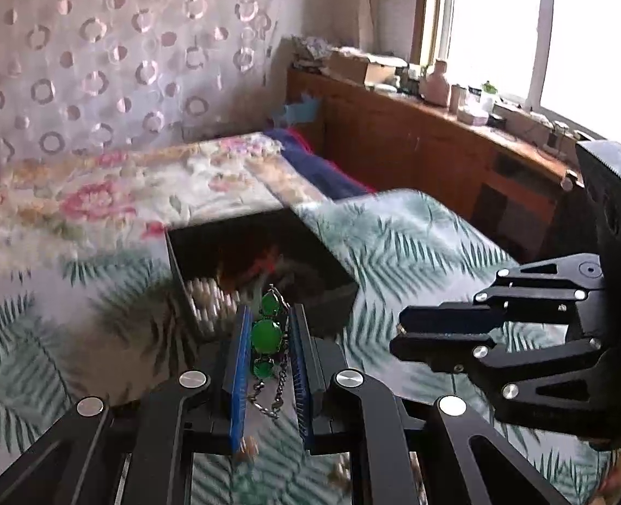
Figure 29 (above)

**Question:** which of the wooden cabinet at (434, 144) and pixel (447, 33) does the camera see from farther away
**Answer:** Pixel (447, 33) lies farther out.

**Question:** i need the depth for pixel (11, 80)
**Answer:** About 1.09 m.

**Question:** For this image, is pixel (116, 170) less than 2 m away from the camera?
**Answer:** Yes.

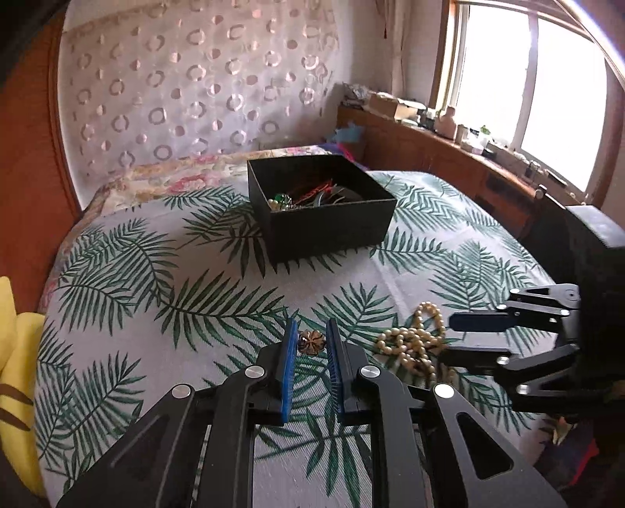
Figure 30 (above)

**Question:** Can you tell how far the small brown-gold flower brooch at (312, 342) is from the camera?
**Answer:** I'd say 0.12 m.

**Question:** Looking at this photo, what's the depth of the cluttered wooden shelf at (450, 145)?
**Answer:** 1.14 m, roughly.

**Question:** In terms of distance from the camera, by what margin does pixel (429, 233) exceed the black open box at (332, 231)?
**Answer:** Roughly 0.07 m.

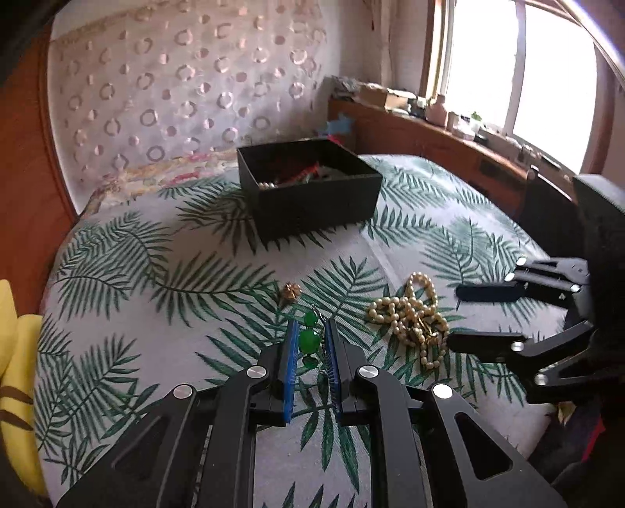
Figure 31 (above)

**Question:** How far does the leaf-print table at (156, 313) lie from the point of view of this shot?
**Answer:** The camera is 0.16 m from the leaf-print table at (156, 313).

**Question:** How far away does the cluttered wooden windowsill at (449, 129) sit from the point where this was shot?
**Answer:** The cluttered wooden windowsill at (449, 129) sits about 1.23 m away.

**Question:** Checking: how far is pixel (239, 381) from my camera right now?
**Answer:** Looks like 0.07 m.

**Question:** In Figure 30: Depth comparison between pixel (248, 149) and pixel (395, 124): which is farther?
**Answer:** Pixel (248, 149), I'd say.

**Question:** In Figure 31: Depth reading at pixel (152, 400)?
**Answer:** About 0.11 m from the camera.

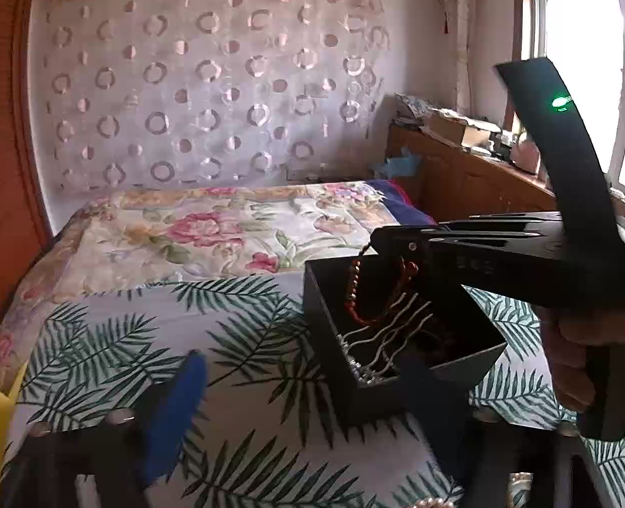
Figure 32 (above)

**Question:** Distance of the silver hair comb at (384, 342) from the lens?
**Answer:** I'd say 0.25 m.

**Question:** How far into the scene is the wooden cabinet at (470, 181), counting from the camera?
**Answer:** Its depth is about 1.52 m.

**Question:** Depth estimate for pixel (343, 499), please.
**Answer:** Depth: 0.15 m.

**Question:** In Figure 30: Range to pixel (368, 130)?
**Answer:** I'd estimate 1.71 m.

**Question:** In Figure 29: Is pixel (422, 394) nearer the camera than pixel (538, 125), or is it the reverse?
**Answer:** Pixel (422, 394) is closest.

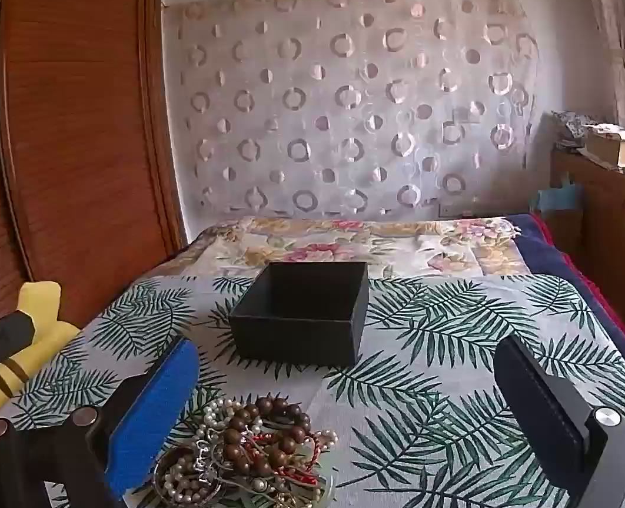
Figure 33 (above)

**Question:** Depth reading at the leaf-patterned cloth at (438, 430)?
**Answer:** 0.26 m from the camera.

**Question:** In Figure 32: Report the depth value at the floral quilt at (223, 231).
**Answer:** 1.02 m.

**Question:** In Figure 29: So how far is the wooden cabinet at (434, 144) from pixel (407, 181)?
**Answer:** About 0.25 m, straight-line.

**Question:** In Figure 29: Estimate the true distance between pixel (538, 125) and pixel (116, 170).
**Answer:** They're about 1.88 m apart.

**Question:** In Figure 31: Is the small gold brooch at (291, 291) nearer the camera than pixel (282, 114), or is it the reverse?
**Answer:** Pretty sure it's the small gold brooch at (291, 291).

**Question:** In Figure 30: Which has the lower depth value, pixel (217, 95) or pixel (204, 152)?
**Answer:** The closer one is pixel (217, 95).

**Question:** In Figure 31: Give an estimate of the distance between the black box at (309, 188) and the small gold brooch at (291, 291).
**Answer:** Straight line: 0.09 m.

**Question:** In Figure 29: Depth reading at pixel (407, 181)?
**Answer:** I'd estimate 1.60 m.

